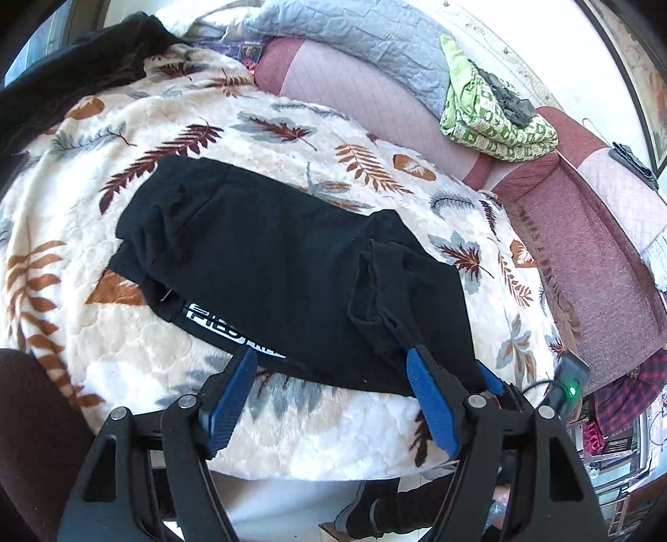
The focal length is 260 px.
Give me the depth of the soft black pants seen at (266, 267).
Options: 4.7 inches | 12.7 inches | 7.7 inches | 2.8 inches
7.7 inches
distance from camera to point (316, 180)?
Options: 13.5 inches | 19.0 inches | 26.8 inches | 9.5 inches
13.5 inches
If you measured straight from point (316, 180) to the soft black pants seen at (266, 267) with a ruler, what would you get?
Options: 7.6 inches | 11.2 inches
7.6 inches
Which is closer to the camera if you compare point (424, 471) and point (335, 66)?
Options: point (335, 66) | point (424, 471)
point (424, 471)
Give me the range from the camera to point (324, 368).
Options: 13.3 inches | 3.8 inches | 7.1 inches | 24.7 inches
7.1 inches
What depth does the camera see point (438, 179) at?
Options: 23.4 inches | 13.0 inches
23.4 inches
